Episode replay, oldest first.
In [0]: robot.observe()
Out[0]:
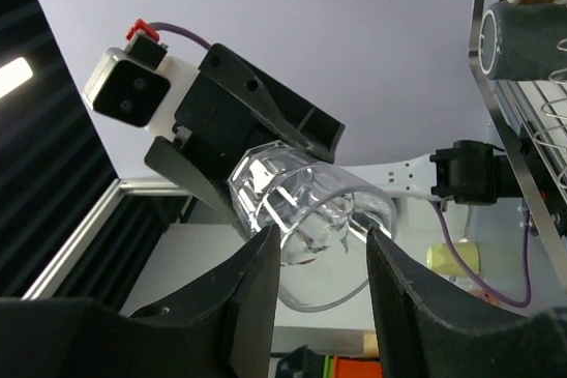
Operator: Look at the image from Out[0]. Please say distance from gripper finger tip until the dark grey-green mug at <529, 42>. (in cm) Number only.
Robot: 36.2
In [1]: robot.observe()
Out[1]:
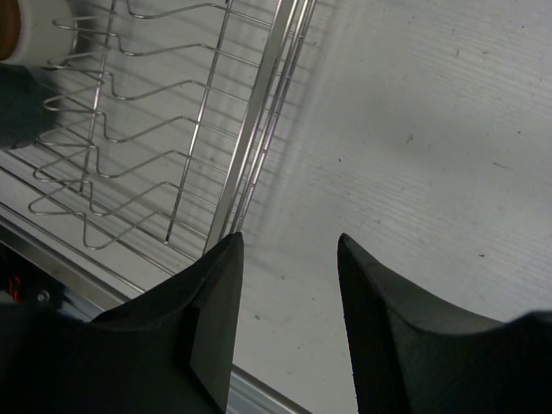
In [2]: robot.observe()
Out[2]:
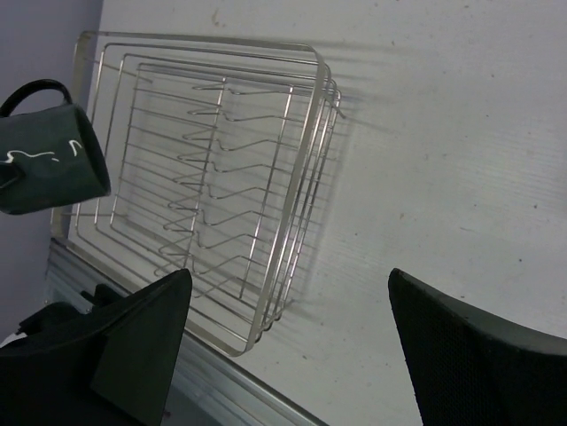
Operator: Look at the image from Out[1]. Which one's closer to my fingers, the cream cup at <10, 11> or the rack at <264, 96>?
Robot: rack
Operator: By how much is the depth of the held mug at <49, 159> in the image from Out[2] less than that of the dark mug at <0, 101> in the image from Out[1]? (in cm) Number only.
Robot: 5.3
